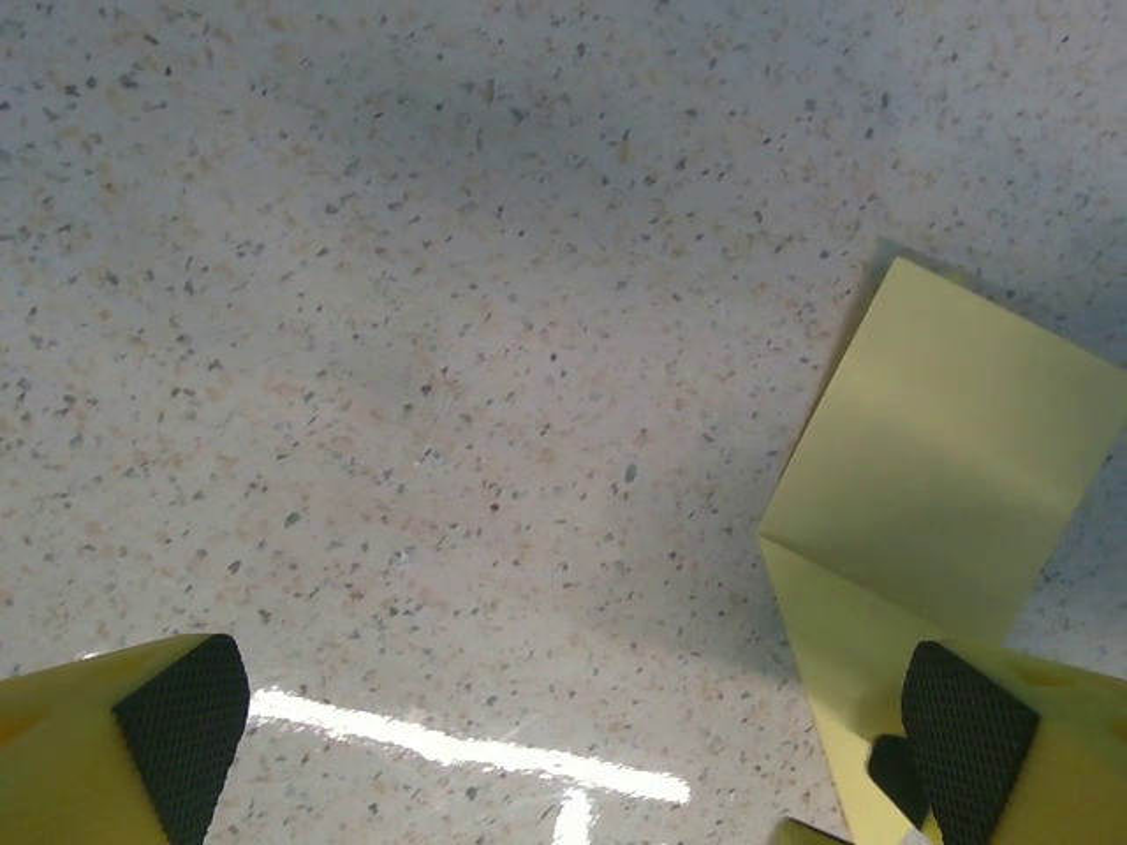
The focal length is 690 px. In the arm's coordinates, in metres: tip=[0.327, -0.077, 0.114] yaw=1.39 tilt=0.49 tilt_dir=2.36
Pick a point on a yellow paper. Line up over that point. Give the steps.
Yellow paper: pixel (957, 439)
Spot straight below the gripper: (468, 516)
Error right in the image: about 0.166 m
Error up in the image: about 0.017 m
Image right, in the arm's axes = (cos(yaw), sin(yaw)) = (cos(1.39), sin(1.39)) = (0.180, 0.984)
Image up, in the arm's axes = (-sin(yaw), cos(yaw)) = (-0.984, 0.180)
Move = error right * image right + error up * image up = 0.166 * (0.180, 0.984) + 0.017 * (-0.984, 0.180) = (0.013, 0.166) m
Target = tip + move = (0.327, -0.077) + (0.013, 0.166) = (0.340, 0.089) m
Distance to move = sqrt(0.013^2 + 0.166^2) = 0.167 m
Lined up before the move (within 0.02 m)? 0.167 >= 0.02, so no
